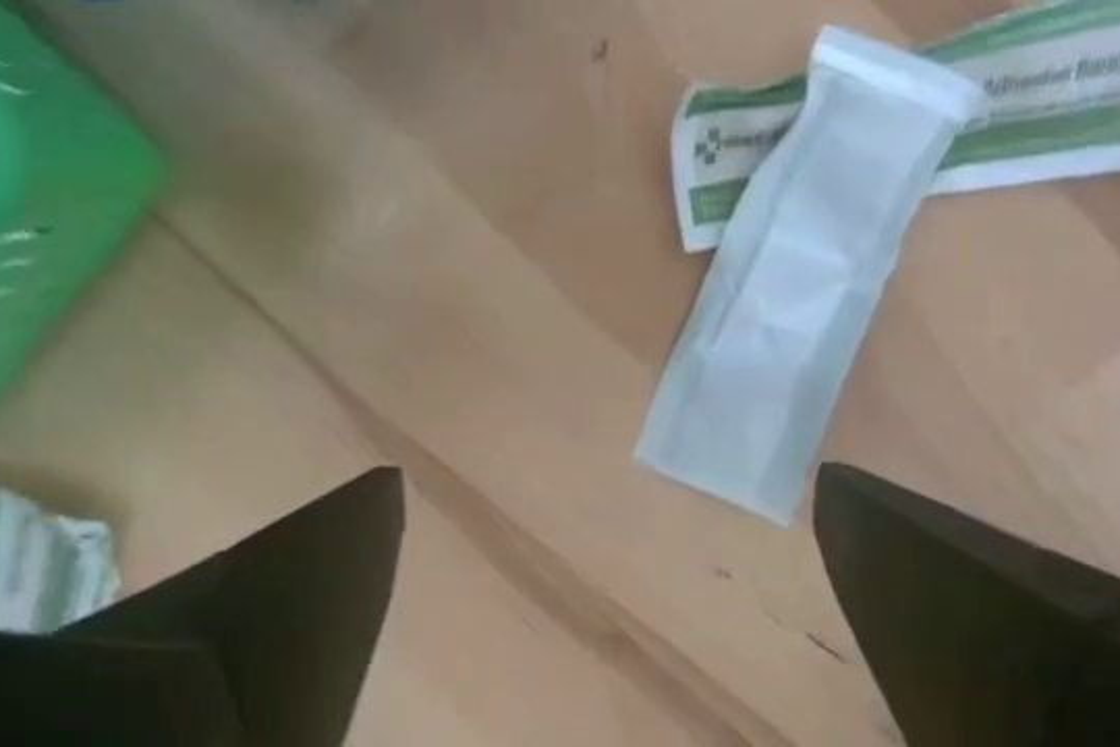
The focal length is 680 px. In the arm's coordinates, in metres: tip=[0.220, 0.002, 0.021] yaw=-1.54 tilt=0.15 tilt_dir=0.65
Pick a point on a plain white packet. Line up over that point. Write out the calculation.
Plain white packet: at (838, 185)
Where the gripper would land: (618, 426)
Error right in the image ≈ 0.040 m
Error up in the image ≈ 0.049 m
Image right, in the arm's axes = (cos(yaw), sin(yaw)) = (cos(-1.54), sin(-1.54)) = (0.031, -1.000)
Image up, in the arm's axes = (-sin(yaw), cos(yaw)) = (1.000, 0.031)
Move = error right * image right + error up * image up = 0.040 * (0.031, -1.000) + 0.049 * (1.000, 0.031) = (0.050, -0.038) m
Target = tip + move = (0.220, 0.002) + (0.050, -0.038) = (0.270, -0.036) m
Length of the move = sqrt(0.050^2 + (-0.038)^2) = 0.063 m
Already lined up (within 0.02 m)? 0.063 >= 0.02, so no
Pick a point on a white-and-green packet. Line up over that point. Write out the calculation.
White-and-green packet: at (1069, 61)
Where the gripper would land: (618, 426)
Error right in the image ≈ 0.079 m
Error up in the image ≈ 0.071 m
Image right, in the arm's axes = (cos(yaw), sin(yaw)) = (cos(-1.54), sin(-1.54)) = (0.031, -1.000)
Image up, in the arm's axes = (-sin(yaw), cos(yaw)) = (1.000, 0.031)
Move = error right * image right + error up * image up = 0.079 * (0.031, -1.000) + 0.071 * (1.000, 0.031) = (0.073, -0.077) m
Target = tip + move = (0.220, 0.002) + (0.073, -0.077) = (0.293, -0.075) m
Length of the move = sqrt(0.073^2 + (-0.077)^2) = 0.106 m
Already lined up (within 0.02 m)? 0.106 >= 0.02, so no
